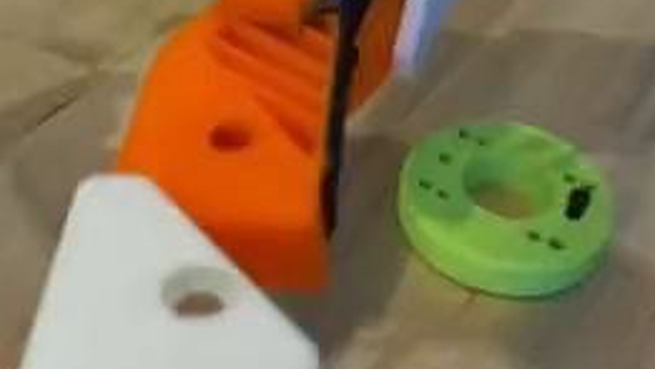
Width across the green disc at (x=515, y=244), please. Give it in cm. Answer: Something like 8.7 cm.
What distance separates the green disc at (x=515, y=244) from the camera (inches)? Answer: The depth is 14.1 in.
